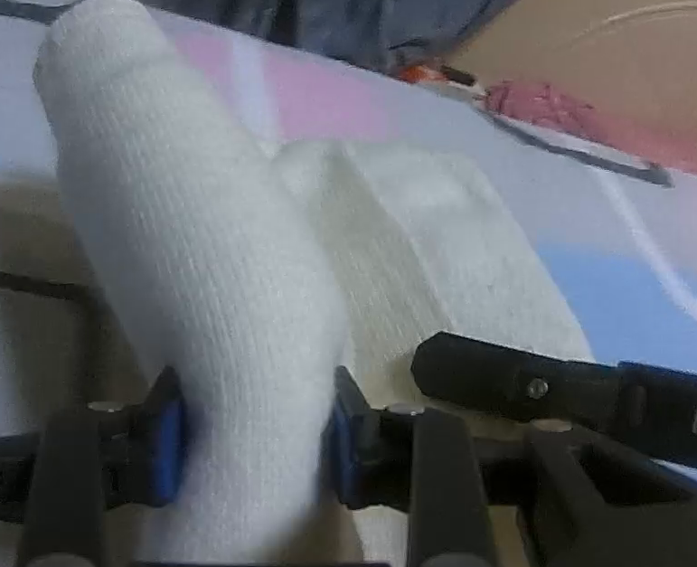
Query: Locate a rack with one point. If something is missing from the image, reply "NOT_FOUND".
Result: NOT_FOUND
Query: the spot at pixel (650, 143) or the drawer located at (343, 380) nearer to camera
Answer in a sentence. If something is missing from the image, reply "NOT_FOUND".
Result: NOT_FOUND
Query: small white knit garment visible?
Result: Yes
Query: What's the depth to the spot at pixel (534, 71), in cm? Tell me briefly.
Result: Maybe 147 cm.
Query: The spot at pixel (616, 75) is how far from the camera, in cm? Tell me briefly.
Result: Maybe 153 cm.
